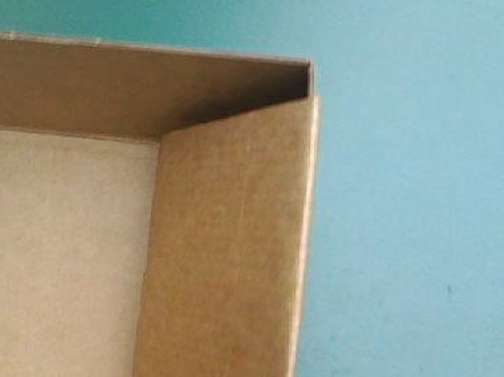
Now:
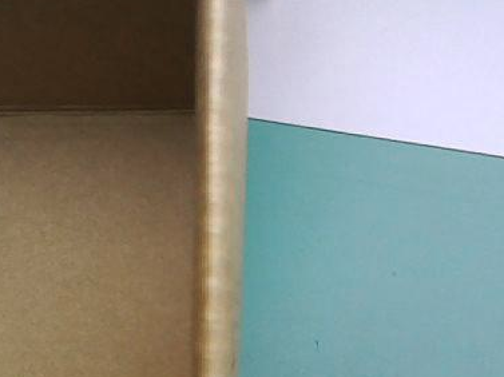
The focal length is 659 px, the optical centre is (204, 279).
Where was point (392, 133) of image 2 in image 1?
out of view
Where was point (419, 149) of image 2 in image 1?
out of view
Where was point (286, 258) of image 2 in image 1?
[400, 132]
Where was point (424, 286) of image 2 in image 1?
out of view
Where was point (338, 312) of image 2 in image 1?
[478, 234]
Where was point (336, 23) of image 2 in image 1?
out of view
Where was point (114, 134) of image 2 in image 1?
out of view
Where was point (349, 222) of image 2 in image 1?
out of view
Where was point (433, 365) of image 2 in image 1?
out of view
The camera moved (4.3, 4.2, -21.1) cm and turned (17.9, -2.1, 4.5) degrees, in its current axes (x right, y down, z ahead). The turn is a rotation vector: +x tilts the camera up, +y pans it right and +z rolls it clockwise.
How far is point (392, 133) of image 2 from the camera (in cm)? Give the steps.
Same point in image 1: out of view, so can't triangulate
Depth ≈ 61.8 cm
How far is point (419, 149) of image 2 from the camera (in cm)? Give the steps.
Same point in image 1: out of view, so can't triangulate
Depth ≈ 60.6 cm
